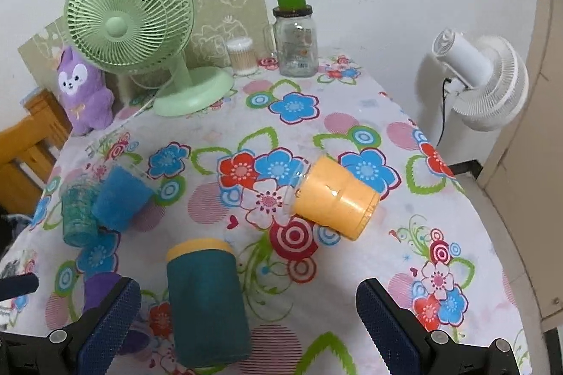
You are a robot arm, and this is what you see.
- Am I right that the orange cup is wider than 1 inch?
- Yes.
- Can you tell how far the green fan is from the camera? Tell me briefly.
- The green fan lies at roughly 10.0 inches from the camera.
